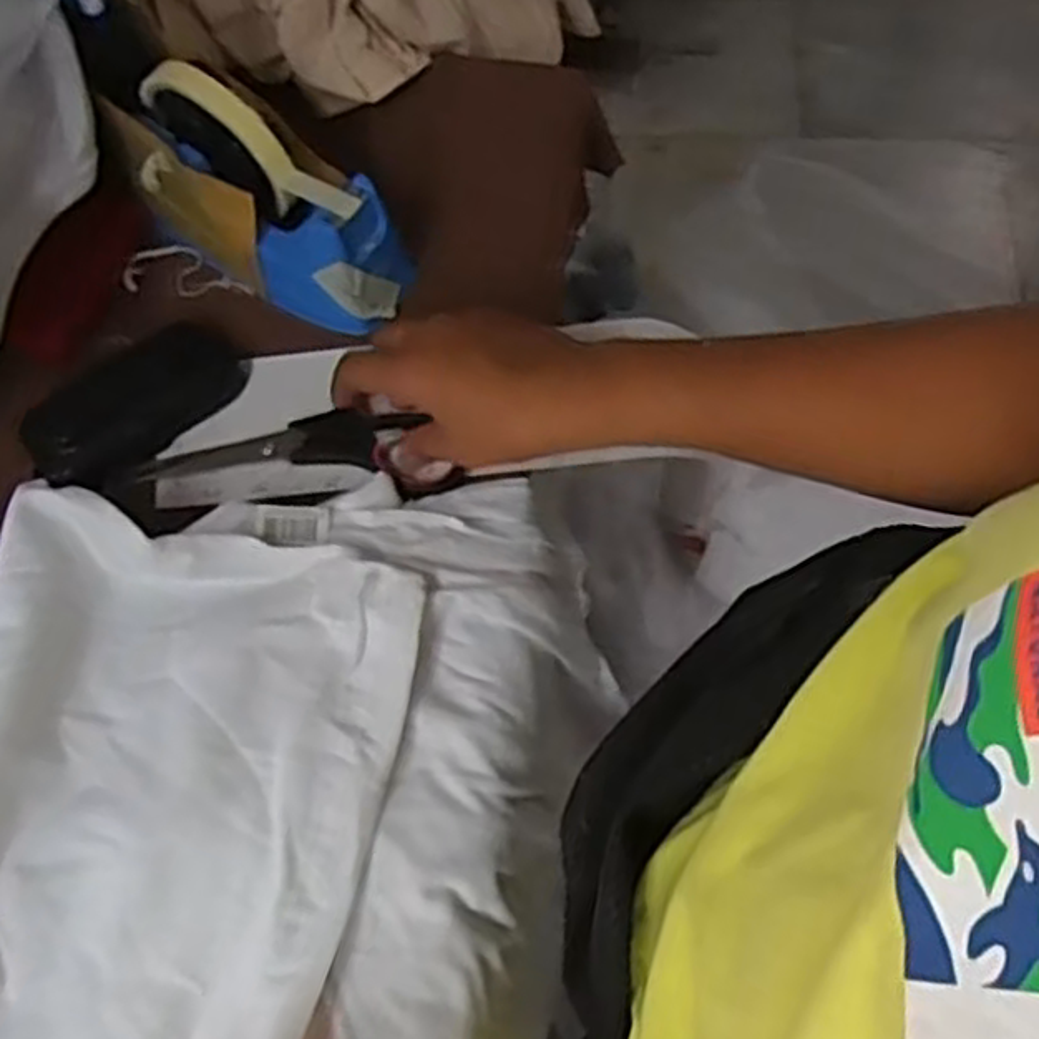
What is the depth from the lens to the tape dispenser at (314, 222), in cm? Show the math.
Opposite edges: (184, 62), (365, 336)
Physical span across the line of sight ~ 16.9 cm
Span in the image = sqrt((365 - 184)**2 + (336 - 62)**2) = 328 px
Focal length ~ 1050 px
Distance = focal length * physical span / span in the image = 1050 * 16.9 / 328 = 54.1 cm
